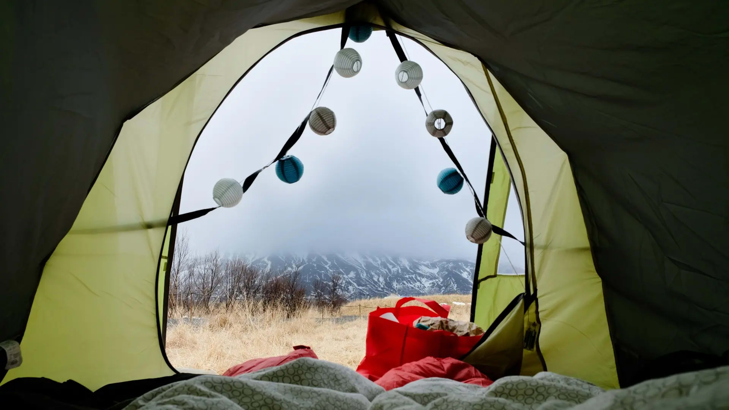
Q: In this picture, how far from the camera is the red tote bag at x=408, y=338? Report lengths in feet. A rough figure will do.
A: 5 ft.
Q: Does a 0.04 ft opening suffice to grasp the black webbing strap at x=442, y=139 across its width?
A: No.
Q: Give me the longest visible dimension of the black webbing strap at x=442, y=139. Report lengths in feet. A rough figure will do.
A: 3 ft.
